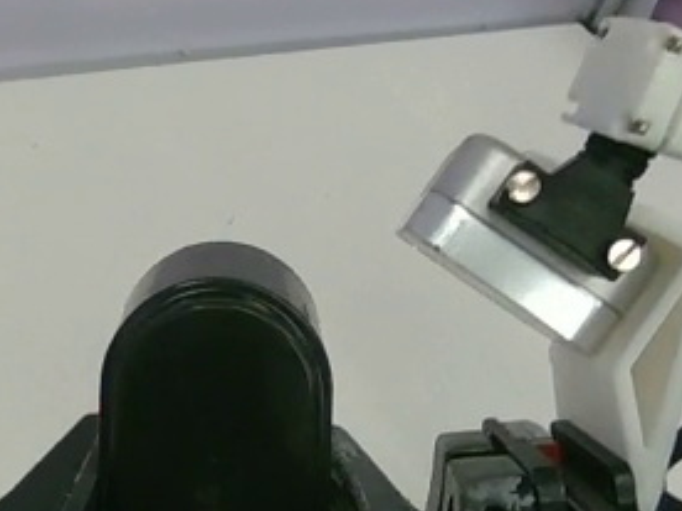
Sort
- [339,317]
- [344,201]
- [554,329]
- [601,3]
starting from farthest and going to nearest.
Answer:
1. [601,3]
2. [344,201]
3. [339,317]
4. [554,329]

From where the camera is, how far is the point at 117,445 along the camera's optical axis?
105mm

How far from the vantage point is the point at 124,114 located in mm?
649

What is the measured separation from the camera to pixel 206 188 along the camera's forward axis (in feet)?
2.024

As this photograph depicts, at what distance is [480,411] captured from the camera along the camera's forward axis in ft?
1.801

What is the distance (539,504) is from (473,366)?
40.8cm

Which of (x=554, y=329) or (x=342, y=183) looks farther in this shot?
(x=342, y=183)

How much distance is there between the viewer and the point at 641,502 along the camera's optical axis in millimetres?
172

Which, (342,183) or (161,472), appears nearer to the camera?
(161,472)

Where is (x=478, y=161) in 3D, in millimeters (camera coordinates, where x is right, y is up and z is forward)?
(24, 16, 177)

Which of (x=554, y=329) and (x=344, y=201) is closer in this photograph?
(x=554, y=329)

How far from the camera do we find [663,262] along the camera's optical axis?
0.575ft

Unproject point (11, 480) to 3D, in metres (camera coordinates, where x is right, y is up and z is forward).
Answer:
(-0.153, -0.105, 0.428)

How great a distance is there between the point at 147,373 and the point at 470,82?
72.5 cm

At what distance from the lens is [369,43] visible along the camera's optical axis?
0.851m

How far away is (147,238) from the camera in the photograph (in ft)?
1.864

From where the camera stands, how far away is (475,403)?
552mm

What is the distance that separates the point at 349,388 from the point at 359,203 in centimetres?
16.0

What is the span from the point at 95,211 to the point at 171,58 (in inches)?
8.35

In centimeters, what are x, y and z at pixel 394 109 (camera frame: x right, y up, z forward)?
(3.7, 10.8, 74.6)

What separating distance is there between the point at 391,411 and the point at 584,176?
0.370 meters

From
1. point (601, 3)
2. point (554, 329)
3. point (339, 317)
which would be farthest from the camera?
point (601, 3)

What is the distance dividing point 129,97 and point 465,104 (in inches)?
10.49
